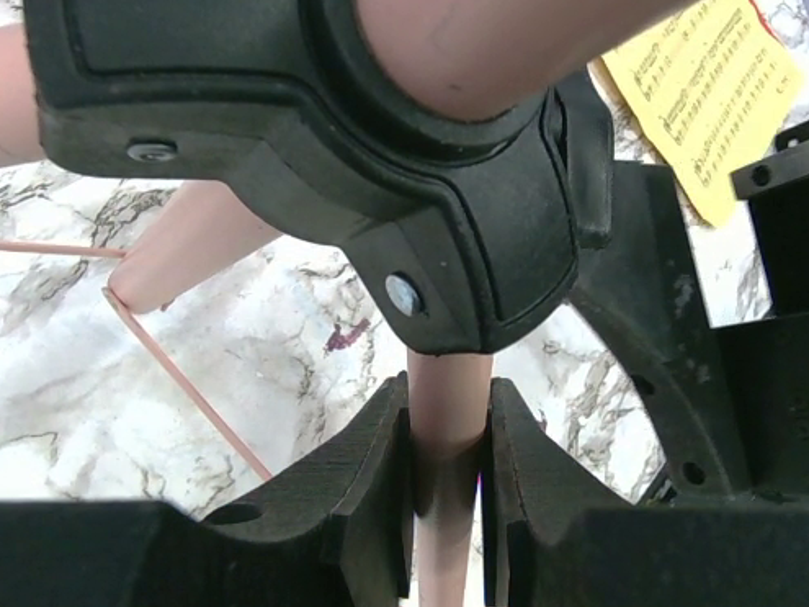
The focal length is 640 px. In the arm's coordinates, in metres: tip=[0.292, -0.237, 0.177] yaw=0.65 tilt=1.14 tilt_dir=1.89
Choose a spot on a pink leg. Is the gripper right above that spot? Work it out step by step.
Pink leg: pixel (446, 385)
Where the gripper would land: (250, 404)
Error right in the image ≈ -0.028 m (measured in the arm's xy plane; from this camera angle, the point appears right of the landing spot)
Error up in the image ≈ -0.001 m
Image right, in the arm's axes = (cos(yaw), sin(yaw)) = (cos(0.65), sin(0.65)) = (0.796, 0.605)
Image up, in the arm's axes = (-sin(yaw), cos(yaw)) = (-0.605, 0.796)
Move = error right · image right + error up · image up = -0.028 · (0.796, 0.605) + (-0.001) · (-0.605, 0.796) = (-0.022, -0.018) m
Target = tip + move = (0.292, -0.237) + (-0.022, -0.018) = (0.270, -0.255) m
Distance to move = √((-0.022)² + (-0.018)²) = 0.028 m
Lined up (within 0.02 m)? 0.028 ≥ 0.02, so no
